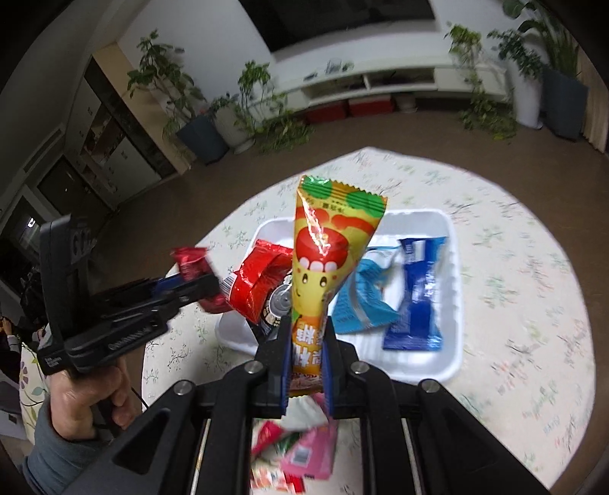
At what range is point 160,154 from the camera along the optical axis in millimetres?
2392

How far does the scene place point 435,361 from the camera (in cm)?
17.7

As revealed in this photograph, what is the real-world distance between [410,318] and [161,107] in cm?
322.7

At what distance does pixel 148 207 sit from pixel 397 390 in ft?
10.734

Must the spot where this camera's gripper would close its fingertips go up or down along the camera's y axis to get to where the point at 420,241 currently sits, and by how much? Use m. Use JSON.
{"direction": "up", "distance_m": 0.060}

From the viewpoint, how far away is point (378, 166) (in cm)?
37.8

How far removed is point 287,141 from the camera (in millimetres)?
1737

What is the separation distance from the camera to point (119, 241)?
2395 mm

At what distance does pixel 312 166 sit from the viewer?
1394mm

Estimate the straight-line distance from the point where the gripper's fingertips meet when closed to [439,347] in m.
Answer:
0.139

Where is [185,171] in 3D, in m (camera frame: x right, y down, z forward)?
(-1.515, -1.171, 2.511)

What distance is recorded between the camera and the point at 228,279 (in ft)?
0.930

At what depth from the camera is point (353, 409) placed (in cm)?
6.5

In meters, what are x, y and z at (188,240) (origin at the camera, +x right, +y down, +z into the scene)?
(-0.846, -0.177, 1.533)

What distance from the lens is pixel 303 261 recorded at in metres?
0.097

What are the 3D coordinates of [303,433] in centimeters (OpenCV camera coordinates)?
(-0.2, 15.1, 16.8)

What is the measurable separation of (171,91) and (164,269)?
183.5cm

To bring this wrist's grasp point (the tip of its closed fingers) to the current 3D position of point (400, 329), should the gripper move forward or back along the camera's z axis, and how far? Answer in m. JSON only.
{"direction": "forward", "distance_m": 0.074}

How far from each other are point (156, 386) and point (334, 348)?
0.392 meters

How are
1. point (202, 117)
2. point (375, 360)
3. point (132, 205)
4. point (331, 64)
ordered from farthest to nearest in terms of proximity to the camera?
point (132, 205)
point (202, 117)
point (331, 64)
point (375, 360)

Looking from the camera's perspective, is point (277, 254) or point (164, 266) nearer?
point (277, 254)

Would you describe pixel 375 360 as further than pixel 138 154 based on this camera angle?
No

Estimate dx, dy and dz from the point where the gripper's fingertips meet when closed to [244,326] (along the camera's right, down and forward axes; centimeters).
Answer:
(-8.2, 4.6, 16.8)

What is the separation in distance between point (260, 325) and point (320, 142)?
159.8 cm

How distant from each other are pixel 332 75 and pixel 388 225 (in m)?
1.691

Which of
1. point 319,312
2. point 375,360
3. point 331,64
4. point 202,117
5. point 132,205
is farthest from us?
point 132,205

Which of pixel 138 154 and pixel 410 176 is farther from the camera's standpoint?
pixel 138 154
